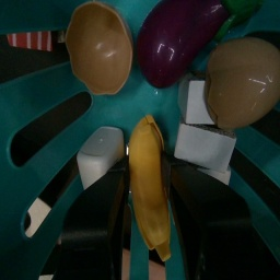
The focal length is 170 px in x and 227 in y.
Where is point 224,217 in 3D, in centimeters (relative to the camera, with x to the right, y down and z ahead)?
(3.5, 2.4, 7.1)

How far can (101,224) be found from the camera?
0.071 metres

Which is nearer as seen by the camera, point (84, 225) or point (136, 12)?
point (84, 225)

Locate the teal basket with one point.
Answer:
(44, 153)

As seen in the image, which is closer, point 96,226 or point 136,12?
point 96,226

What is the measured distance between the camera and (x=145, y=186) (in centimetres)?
13.1

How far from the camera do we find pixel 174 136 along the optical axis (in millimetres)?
150

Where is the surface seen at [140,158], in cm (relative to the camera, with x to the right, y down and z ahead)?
(0.1, 1.0, 12.9)

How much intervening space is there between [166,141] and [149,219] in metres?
0.052

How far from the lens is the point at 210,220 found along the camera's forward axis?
71mm

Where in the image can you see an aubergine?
(181, 44)

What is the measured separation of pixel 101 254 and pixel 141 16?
11.0 centimetres

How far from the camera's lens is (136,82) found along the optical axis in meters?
0.137

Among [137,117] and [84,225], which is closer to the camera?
[84,225]

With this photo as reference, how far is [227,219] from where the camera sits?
0.232 feet

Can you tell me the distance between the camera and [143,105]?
0.470 feet

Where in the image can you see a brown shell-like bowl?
(101, 46)

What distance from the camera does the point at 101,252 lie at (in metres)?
0.070

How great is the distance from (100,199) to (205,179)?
56 millimetres

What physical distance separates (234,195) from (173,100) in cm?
7.8
